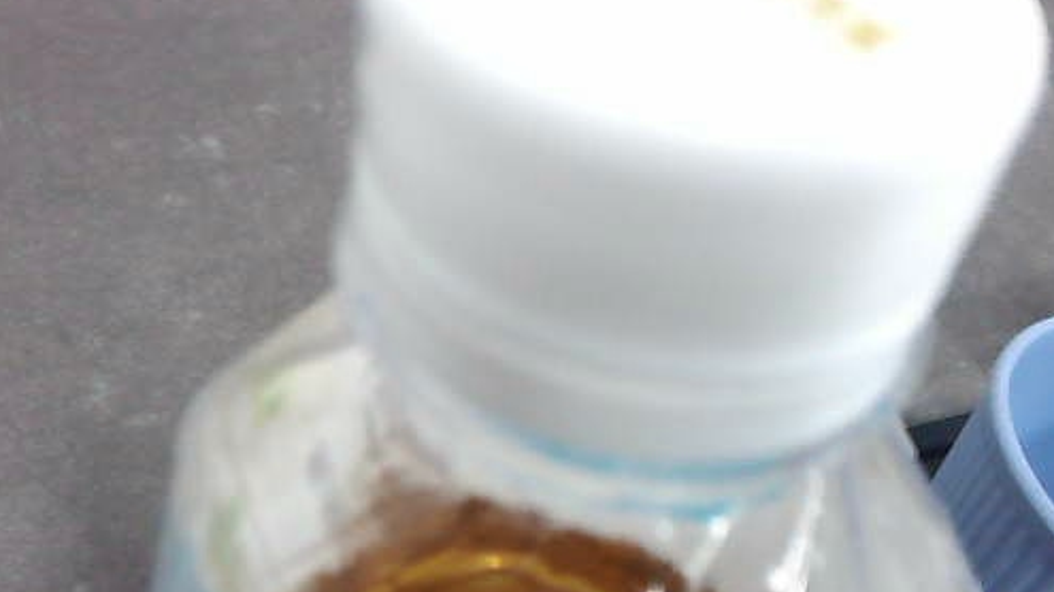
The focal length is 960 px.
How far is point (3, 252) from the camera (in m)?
0.315
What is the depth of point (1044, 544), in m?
0.157
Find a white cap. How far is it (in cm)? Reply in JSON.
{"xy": [688, 128], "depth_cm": 31.8}
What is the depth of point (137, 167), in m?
0.353
